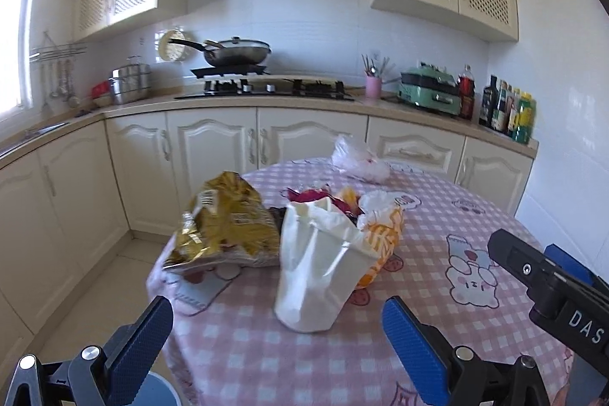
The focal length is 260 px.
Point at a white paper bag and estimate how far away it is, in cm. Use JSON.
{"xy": [325, 254], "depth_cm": 16.4}
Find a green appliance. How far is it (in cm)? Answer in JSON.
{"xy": [427, 87], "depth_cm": 82.7}
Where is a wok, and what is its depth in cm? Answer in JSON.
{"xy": [235, 50], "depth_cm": 97.3}
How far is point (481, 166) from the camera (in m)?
0.805
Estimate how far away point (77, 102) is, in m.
1.234
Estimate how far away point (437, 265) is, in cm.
25.7
